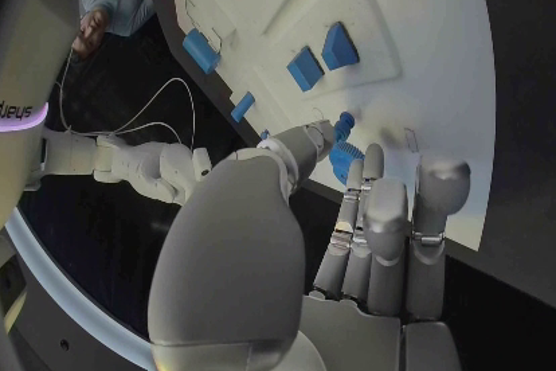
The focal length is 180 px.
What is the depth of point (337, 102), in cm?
15.6
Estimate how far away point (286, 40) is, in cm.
12.7
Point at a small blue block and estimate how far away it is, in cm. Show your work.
Pixel: (340, 50)
Endpoints: (329, 33), (345, 65)
Span in the image = √((345 − 329)² + (65 − 33)²) = 36 px
True span ≈ 1.8 cm
Depth = focal length × true span ÷ span in the image = 180 × 1.8 ÷ 36 = 9.0 cm
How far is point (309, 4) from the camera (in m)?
0.09
